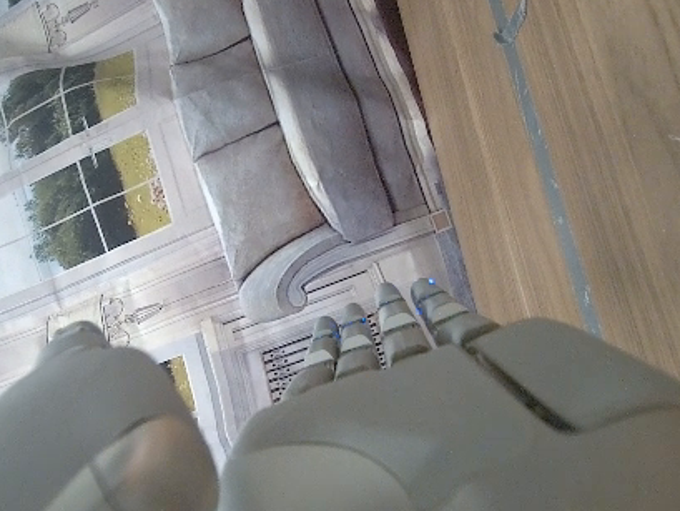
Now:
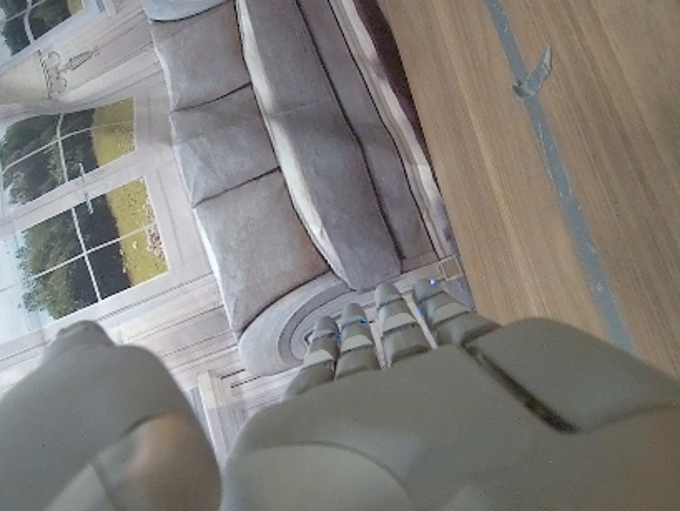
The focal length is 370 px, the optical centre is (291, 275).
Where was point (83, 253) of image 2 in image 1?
[90, 206]
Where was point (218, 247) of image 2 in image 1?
[219, 200]
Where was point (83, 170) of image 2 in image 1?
[87, 124]
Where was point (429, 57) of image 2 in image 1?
[425, 8]
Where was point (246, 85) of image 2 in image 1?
[246, 39]
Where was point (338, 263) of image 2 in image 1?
[334, 216]
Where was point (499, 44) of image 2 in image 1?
out of view
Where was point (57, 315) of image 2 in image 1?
[67, 265]
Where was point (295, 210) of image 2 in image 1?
[292, 164]
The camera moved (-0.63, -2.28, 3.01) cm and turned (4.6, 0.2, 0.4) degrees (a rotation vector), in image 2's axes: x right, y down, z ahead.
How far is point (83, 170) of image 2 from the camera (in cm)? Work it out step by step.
Match in image 1: (87, 124)
Lens distortion: small, but non-square pixels can throw off triangulation
Depth ~ 62.6 cm
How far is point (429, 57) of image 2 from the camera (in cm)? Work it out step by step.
Match in image 1: (425, 8)
Lens distortion: small, but non-square pixels can throw off triangulation
Depth ~ 43.8 cm
